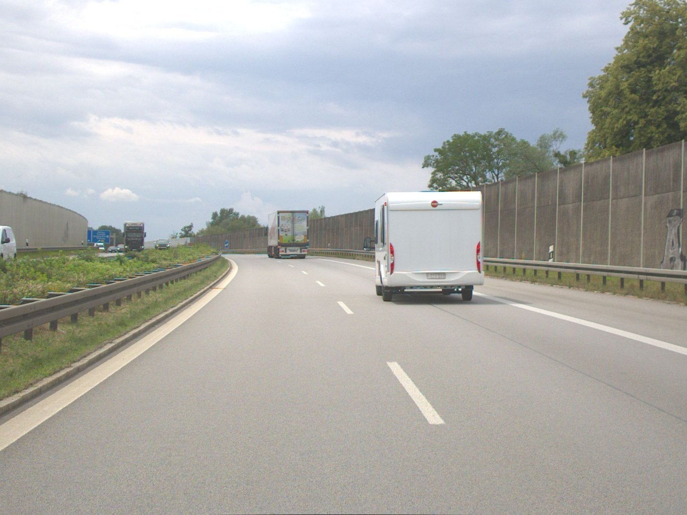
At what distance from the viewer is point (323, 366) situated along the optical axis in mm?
17604

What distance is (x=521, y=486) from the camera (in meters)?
9.05

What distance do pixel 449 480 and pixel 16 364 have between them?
7.90 meters

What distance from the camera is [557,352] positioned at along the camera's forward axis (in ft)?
62.8

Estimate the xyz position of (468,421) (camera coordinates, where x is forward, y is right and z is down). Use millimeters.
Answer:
(12320, 1044, 1362)

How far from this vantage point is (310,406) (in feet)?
44.3

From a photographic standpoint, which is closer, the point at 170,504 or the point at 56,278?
the point at 170,504

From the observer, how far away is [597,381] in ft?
51.3

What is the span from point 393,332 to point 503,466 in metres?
13.9

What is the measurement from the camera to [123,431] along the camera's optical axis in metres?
11.8

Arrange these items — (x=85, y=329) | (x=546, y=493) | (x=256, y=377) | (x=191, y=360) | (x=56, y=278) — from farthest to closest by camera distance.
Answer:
(x=56, y=278), (x=85, y=329), (x=191, y=360), (x=256, y=377), (x=546, y=493)

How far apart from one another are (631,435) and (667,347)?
8.81 m

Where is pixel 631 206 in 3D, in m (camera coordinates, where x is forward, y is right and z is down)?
(48.63, 9.49, -1.68)

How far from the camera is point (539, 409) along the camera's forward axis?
1304 cm

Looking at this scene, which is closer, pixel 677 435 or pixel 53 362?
pixel 677 435

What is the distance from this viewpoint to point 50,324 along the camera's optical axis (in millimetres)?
17458

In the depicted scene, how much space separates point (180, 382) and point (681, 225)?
29.5 m

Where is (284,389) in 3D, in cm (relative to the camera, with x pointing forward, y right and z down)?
(1501, -60, 133)

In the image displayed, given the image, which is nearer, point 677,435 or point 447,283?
point 677,435

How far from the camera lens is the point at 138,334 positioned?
22.5 metres

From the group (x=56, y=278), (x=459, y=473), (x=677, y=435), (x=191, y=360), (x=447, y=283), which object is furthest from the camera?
(x=447, y=283)

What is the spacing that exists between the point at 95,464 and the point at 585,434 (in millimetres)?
3832

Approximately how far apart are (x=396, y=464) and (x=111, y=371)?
7.71 meters
